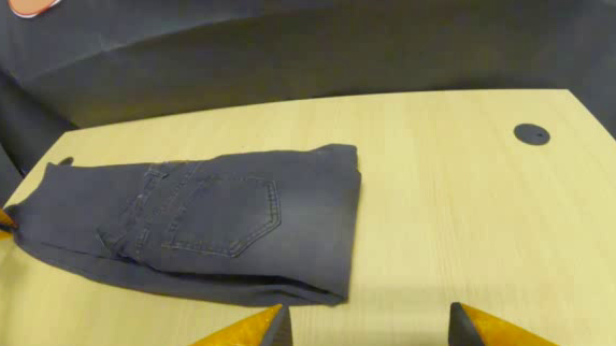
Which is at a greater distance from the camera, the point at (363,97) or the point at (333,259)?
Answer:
point at (363,97)
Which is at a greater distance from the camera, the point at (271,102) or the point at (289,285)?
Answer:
point at (271,102)
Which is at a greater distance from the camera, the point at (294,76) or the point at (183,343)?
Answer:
point at (294,76)
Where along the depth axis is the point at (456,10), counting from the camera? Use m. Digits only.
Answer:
0.431
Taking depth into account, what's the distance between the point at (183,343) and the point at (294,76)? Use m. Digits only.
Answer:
0.484
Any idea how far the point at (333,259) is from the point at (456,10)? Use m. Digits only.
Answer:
0.437
